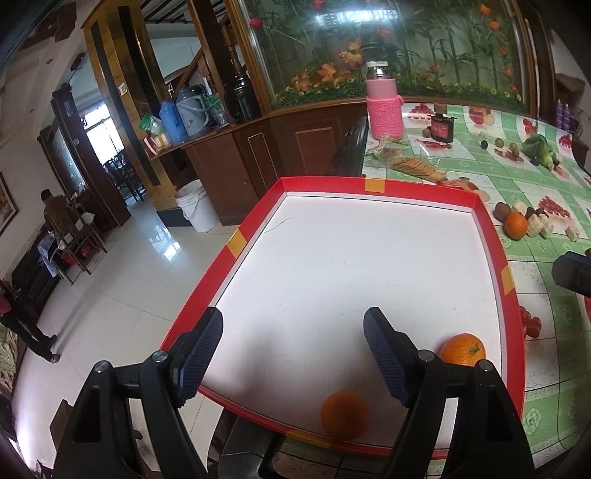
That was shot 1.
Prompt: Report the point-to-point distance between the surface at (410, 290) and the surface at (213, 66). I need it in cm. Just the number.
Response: 156.3

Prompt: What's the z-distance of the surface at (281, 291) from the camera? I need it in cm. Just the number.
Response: 19.6

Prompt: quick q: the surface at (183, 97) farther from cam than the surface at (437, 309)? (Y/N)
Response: Y.

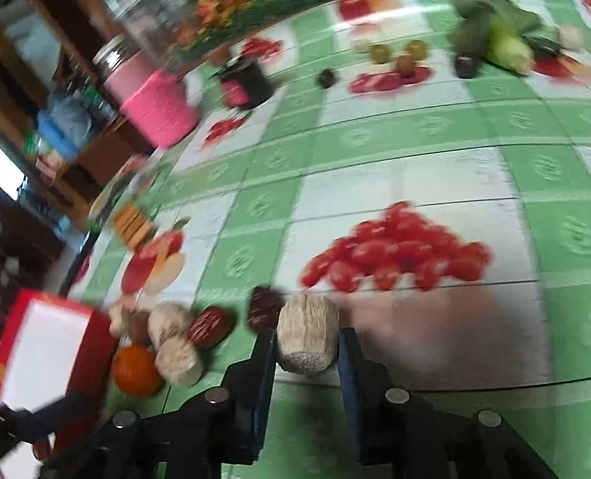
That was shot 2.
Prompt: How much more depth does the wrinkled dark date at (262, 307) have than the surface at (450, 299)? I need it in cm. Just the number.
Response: 2.9

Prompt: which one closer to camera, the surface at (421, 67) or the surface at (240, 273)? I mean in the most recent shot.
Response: surface at (240, 273)

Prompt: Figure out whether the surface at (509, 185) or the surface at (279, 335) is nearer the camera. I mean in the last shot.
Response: surface at (279, 335)

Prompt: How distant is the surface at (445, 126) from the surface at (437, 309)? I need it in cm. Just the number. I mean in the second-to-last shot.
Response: 44.3

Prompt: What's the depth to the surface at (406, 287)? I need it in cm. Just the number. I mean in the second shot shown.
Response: 13.3

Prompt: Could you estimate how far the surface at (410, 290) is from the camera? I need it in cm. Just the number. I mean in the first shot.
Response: 16.9

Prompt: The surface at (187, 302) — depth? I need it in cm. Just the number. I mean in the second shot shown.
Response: 19.2

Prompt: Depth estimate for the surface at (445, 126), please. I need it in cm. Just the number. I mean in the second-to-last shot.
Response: 36.5

